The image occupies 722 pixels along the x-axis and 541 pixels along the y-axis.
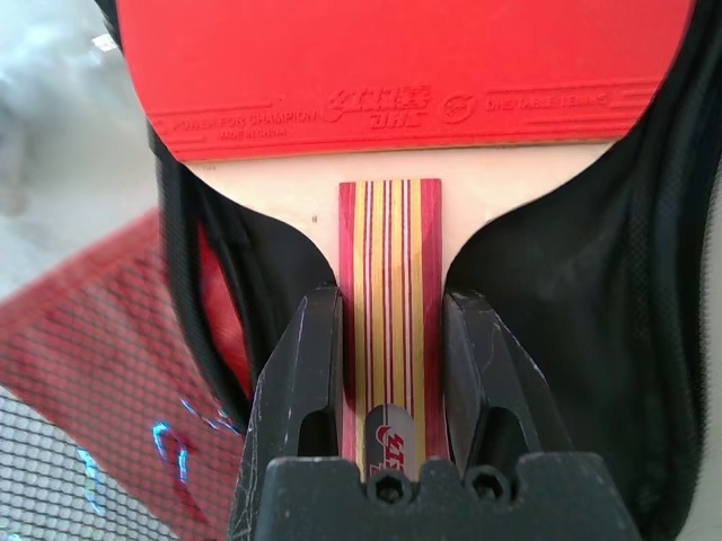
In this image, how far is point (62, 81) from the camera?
7.53 inches

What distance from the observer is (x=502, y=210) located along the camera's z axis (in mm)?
103

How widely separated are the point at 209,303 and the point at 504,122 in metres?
0.11

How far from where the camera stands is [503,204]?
4.05 inches

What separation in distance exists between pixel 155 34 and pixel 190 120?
0.02 meters

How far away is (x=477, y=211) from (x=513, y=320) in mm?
35

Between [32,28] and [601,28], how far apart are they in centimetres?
23.1

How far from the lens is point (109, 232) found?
0.18 m

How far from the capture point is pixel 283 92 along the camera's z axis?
10.2 cm

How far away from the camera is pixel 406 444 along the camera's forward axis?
0.10 meters

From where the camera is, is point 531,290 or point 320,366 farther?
point 531,290

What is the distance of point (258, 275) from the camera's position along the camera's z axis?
0.15m

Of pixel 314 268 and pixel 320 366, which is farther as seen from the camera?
pixel 314 268

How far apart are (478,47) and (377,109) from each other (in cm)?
2.5

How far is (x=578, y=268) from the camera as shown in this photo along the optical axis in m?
0.12

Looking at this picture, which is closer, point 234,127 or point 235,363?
point 234,127

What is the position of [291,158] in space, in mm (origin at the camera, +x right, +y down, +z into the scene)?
(-15, -27, 107)

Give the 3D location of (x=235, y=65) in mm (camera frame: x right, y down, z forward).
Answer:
(-27, -47, 100)

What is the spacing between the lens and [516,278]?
12.0 centimetres

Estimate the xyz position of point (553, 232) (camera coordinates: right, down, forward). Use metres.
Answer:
(0.052, -0.010, 0.117)

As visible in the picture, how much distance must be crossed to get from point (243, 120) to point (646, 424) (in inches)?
4.95
